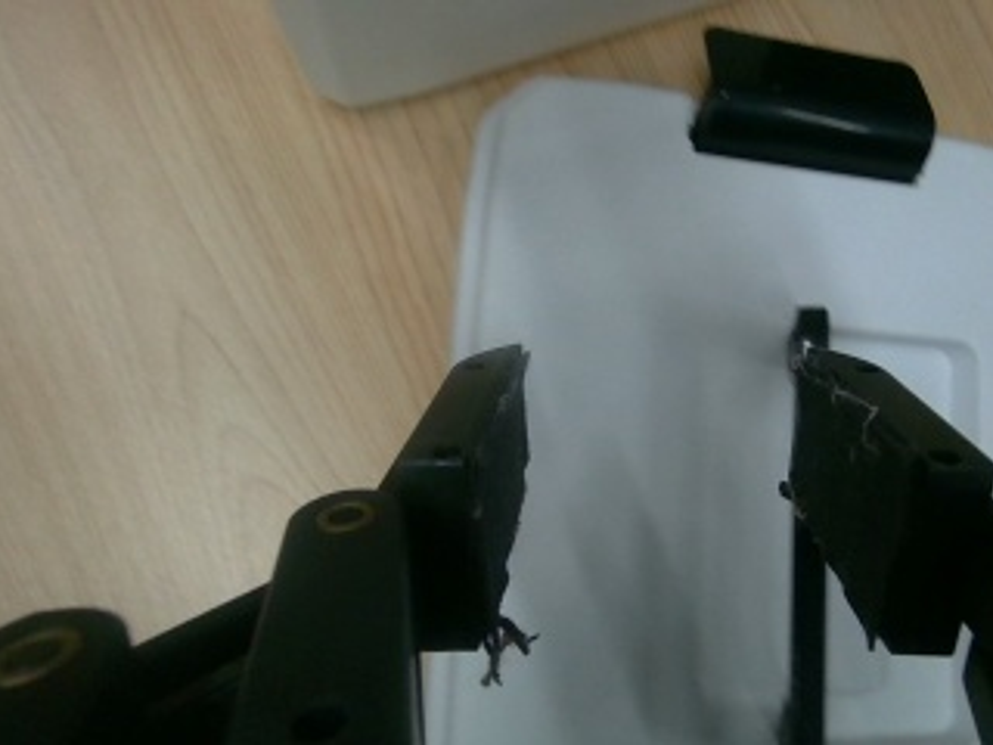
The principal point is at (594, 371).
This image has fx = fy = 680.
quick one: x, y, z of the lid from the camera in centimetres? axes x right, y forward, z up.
(1.1, 16.9, -1.0)
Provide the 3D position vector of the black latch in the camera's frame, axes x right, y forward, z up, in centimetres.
(5.8, 17.7, 7.0)
